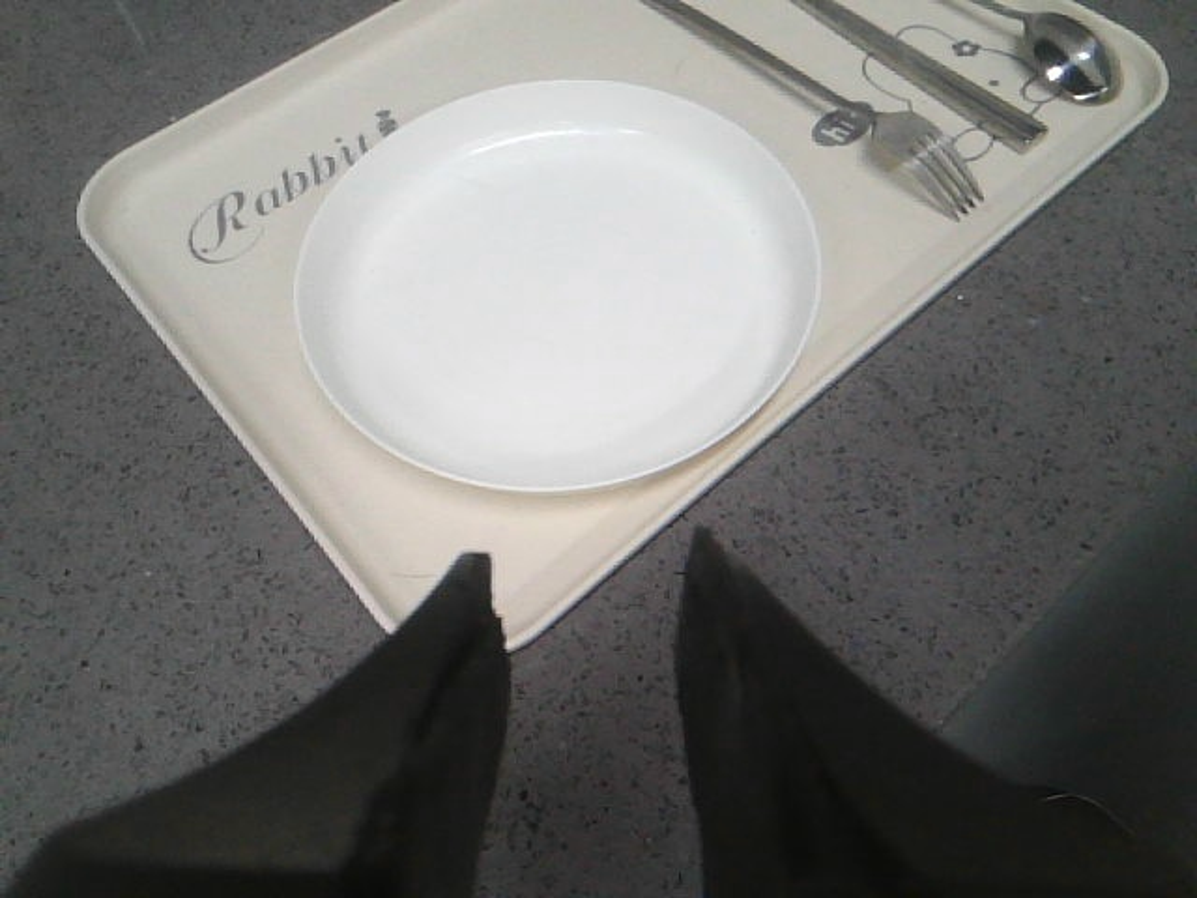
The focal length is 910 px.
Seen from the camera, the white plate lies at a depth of thirteen inches.
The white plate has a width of seven inches.
